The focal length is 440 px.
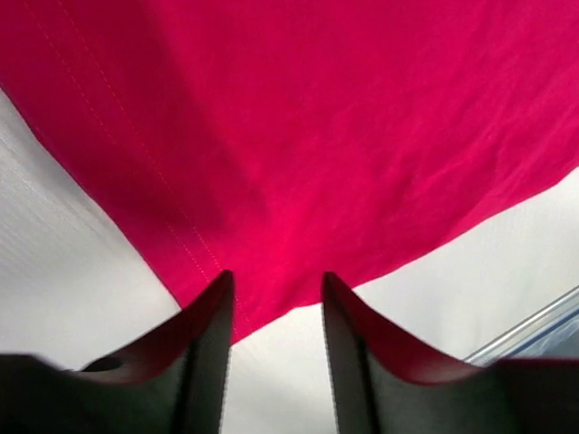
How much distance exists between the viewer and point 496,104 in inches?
7.25

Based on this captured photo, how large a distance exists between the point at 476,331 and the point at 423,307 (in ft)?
0.374

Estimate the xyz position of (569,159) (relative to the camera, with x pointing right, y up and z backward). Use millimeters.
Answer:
(150, 31, -232)

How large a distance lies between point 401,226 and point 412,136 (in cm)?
4.9

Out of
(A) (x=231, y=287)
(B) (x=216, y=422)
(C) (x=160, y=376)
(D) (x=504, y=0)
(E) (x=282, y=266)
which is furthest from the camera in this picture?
(E) (x=282, y=266)

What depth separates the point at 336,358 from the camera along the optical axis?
11.0cm

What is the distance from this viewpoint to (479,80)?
171 mm

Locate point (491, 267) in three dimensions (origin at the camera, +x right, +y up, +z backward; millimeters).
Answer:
(141, -36, -303)

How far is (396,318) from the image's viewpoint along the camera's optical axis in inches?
11.34

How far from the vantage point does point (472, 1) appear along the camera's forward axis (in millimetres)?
147

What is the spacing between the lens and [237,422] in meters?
0.283

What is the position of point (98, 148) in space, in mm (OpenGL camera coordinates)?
(-54, 19, -121)

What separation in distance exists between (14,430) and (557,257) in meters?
0.395

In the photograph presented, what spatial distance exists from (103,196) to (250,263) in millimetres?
68

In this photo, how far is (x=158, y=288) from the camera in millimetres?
172

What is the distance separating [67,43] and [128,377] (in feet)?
0.267

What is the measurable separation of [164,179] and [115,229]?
0.026 m

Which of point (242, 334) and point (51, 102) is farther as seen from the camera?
point (242, 334)

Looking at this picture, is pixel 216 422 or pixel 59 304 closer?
pixel 216 422

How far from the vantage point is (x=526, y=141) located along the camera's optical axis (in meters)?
0.207

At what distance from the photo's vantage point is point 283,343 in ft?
0.796

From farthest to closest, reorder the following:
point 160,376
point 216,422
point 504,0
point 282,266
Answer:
1. point 282,266
2. point 504,0
3. point 216,422
4. point 160,376

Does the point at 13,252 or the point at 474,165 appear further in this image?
the point at 474,165
